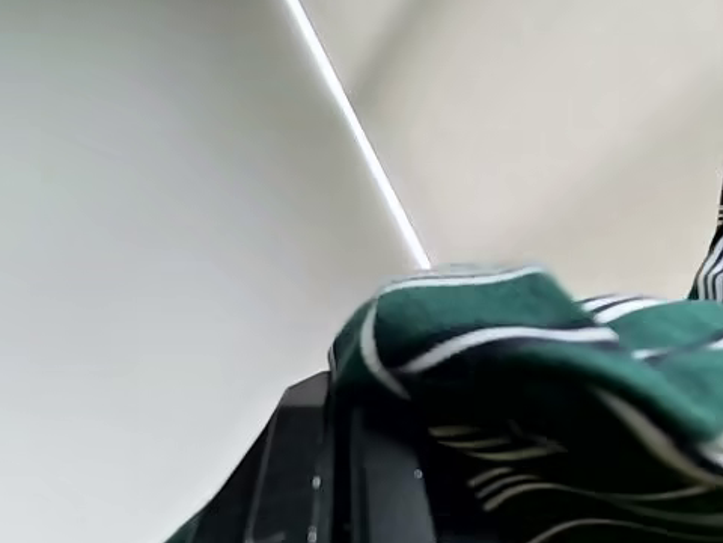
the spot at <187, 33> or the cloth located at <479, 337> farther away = spot at <187, 33>
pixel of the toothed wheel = not visible
